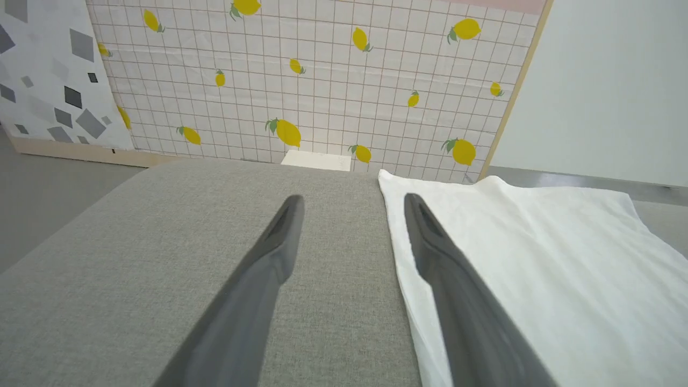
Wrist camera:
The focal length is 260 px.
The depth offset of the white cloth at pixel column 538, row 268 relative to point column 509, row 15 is -17.5 inches.
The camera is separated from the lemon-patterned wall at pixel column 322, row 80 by 32.0 inches.
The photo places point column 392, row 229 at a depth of 11.1 inches.
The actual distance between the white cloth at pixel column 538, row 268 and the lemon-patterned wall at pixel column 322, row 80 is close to 29.0 inches.
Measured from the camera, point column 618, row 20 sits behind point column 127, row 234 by 20.9 inches.
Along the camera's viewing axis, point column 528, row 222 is 12.3 inches out.
